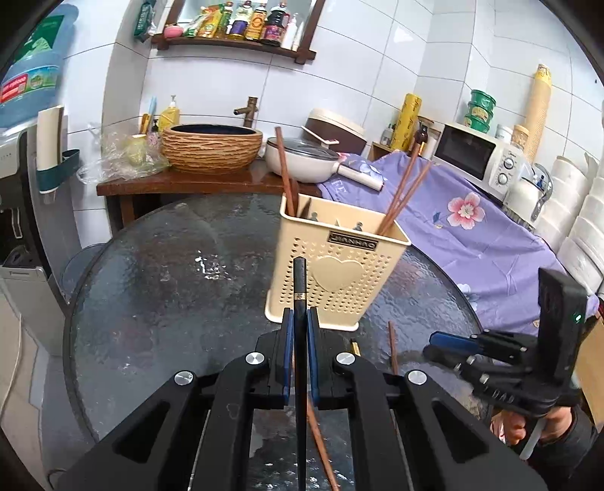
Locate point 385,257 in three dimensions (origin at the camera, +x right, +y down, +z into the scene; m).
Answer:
(0.091, 0.004, 0.241)

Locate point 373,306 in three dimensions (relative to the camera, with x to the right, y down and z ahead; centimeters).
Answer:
(12.1, 8.9, 37.2)

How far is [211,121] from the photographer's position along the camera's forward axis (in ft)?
2.986

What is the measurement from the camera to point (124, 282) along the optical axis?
0.914 ft

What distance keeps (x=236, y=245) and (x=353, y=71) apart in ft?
3.825

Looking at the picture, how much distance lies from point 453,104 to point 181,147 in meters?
1.310

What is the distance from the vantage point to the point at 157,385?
18.5cm

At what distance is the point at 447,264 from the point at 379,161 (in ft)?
2.232

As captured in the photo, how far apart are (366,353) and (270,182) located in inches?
25.15

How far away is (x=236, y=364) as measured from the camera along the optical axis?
7.7 centimetres

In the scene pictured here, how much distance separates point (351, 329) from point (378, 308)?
0.277ft

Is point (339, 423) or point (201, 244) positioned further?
point (201, 244)

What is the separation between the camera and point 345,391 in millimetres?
67

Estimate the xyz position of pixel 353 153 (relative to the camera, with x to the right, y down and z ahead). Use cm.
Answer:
(24.3, -46.6, 98.7)

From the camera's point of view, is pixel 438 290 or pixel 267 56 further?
pixel 267 56

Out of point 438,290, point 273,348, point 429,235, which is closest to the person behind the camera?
point 273,348

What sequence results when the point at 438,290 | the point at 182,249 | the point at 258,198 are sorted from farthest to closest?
the point at 258,198 → the point at 438,290 → the point at 182,249

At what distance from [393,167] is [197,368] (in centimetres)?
114.5

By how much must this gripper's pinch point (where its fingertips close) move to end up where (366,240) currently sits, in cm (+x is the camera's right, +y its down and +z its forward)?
(6.6, -4.9, 9.7)

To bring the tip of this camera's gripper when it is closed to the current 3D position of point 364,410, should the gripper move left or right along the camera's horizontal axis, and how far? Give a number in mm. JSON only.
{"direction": "right", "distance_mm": 19}

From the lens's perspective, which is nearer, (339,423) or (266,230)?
(339,423)

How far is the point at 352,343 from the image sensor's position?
0.293 metres

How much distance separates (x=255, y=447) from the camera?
163mm

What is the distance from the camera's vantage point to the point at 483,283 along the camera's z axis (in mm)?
565

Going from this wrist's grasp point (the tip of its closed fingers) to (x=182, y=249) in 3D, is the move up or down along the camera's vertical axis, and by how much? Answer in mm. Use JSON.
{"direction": "up", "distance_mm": 43}

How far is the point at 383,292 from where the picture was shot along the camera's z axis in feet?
1.350

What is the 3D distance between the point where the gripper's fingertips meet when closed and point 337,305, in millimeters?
166
